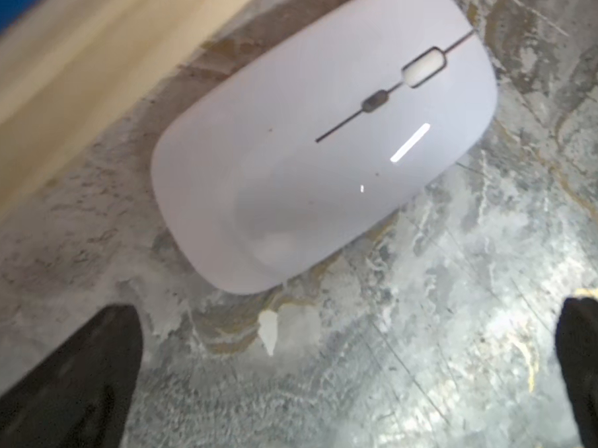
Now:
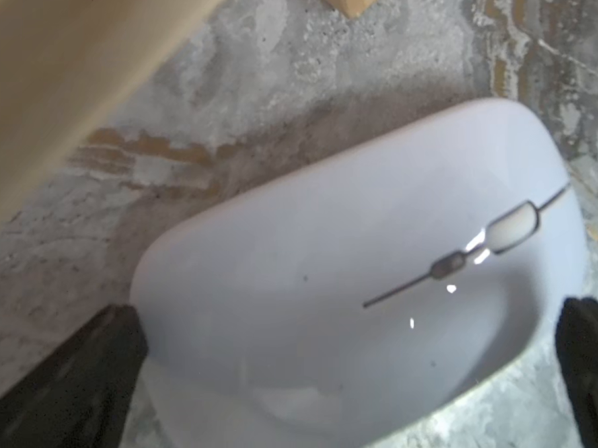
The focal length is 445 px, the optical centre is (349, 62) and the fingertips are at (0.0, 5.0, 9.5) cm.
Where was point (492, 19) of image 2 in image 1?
out of view
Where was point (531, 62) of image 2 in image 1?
[499, 10]
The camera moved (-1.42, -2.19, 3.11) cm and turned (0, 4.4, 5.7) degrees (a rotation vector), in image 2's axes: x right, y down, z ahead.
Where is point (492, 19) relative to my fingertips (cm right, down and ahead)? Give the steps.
Same point in image 1: out of view, so can't triangulate
Depth by eye ≈ 12.9 cm
Right of the camera = (x − centre x) × depth / focal length = (492 − 349) × 12.9 / 445 = 4.1 cm
Down from the camera = (y − centre y) × depth / focal length = (19 − 62) × 12.9 / 445 = -1.2 cm
Offset = (right, down, depth) − fingertips = (4.1, -1.2, 12.9) − (0.0, 5.0, 9.5) = (4.1, -6.2, 3.4) cm
If I closed now, would that point be between the fingertips? no
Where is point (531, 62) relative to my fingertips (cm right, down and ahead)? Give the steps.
Same point in image 1: (499, 10)
Lens distortion: small
Without the rotation = (499, 10) rotated by (0, -4.4, -5.7) degrees = (456, -2)
Shift in x = 456 − 531 = -75 px
Pixels from centre = 456 − 349 = 107 px
Depth = (focal length × move right − pixels from centre × move ahead) / shift = (445 × (-1.42) − 107 × 3.11) / (-75) = (-631.9 − 332.77) / (-75) = -964.67 / (-75) = 12.9 cm
Right of the camera = (x − centre x) × depth / focal length = (531 − 349) × 12.9 / 445 = 5.3 cm
Down from the camera = (y − centre y) × depth / focal length = (62 − 62) × 12.9 / 445 = 0.0 cm
Offset = (right, down, depth) − fingertips = (5.3, 0.0, 12.9) − (0.0, 5.0, 9.5) = (5.3, -5.0, 3.4) cm
If I closed now, would that point be between the fingertips? no
